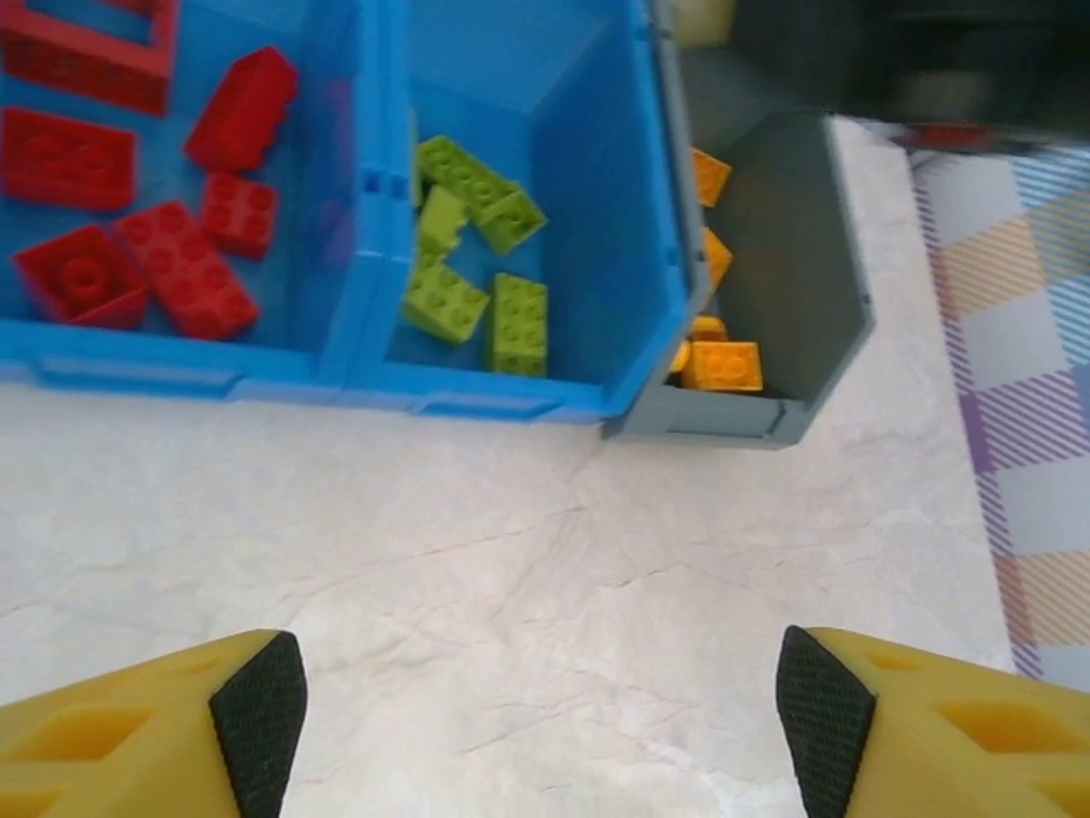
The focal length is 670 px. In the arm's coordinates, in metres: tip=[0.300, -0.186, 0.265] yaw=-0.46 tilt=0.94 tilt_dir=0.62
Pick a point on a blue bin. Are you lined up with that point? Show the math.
Blue bin: pixel (341, 377)
Where the gripper would land if it went straight down: (232, 655)
Error right in the image ≈ 0.019 m
Error up in the image ≈ 0.111 m
Image right, in the arm's axes = (cos(yaw), sin(yaw)) = (cos(-0.46), sin(-0.46)) = (0.896, -0.444)
Image up, in the arm's axes = (-sin(yaw), cos(yaw)) = (0.444, 0.896)
Move = error right · image right + error up · image up = 0.019 · (0.896, -0.444) + 0.111 · (0.444, 0.896) = (0.066, 0.091) m
Goal = tip + move = (0.300, -0.186) + (0.066, 0.091) = (0.366, -0.095) m
Length of the move = √(0.066² + 0.091²) = 0.112 m
Lined up (within 0.02 m)? 0.112 ≥ 0.02, so no
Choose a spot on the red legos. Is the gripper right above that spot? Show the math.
Red legos: pixel (189, 266)
Where the gripper would land if it went straight down: (232, 655)
Error right in the image ≈ -0.043 m
Error up in the image ≈ 0.164 m
Image right, in the arm's axes = (cos(yaw), sin(yaw)) = (cos(-0.46), sin(-0.46)) = (0.896, -0.444)
Image up, in the arm's axes = (-sin(yaw), cos(yaw)) = (0.444, 0.896)
Move = error right · image right + error up · image up = -0.043 · (0.896, -0.444) + 0.164 · (0.444, 0.896) = (0.034, 0.166) m
Goal = tip + move = (0.300, -0.186) + (0.034, 0.166) = (0.334, -0.020) m
Length of the move = √(0.034² + 0.166²) = 0.169 m
Lined up (within 0.02 m)? 0.169 ≥ 0.02, so no
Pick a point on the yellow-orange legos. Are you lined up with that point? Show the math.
Yellow-orange legos: pixel (722, 362)
Where the gripper would land if it went straight down: (232, 655)
Error right in the image ≈ 0.260 m
Error up in the image ≈ 0.173 m
Image right, in the arm's axes = (cos(yaw), sin(yaw)) = (cos(-0.46), sin(-0.46)) = (0.896, -0.444)
Image up, in the arm's axes = (-sin(yaw), cos(yaw)) = (0.444, 0.896)
Move = error right · image right + error up · image up = 0.260 · (0.896, -0.444) + 0.173 · (0.444, 0.896) = (0.310, 0.040) m
Goal = tip + move = (0.300, -0.186) + (0.310, 0.040) = (0.610, -0.146) m
Length of the move = √(0.310² + 0.040²) = 0.313 m
Lined up (within 0.02 m)? 0.313 ≥ 0.02, so no
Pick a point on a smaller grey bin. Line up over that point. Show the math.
Smaller grey bin: pixel (801, 290)
Where the gripper would land if it went straight down: (232, 655)
Error right in the image ≈ 0.304 m
Error up in the image ≈ 0.221 m
Image right, in the arm's axes = (cos(yaw), sin(yaw)) = (cos(-0.46), sin(-0.46)) = (0.896, -0.444)
Image up, in the arm's axes = (-sin(yaw), cos(yaw)) = (0.444, 0.896)
Move = error right · image right + error up · image up = 0.304 · (0.896, -0.444) + 0.221 · (0.444, 0.896) = (0.371, 0.063) m
Goal = tip + move = (0.300, -0.186) + (0.371, 0.063) = (0.671, -0.123) m
Length of the move = √(0.371² + 0.063²) = 0.376 m
Lined up already (within 0.02 m)? 0.376 ≥ 0.02, so no
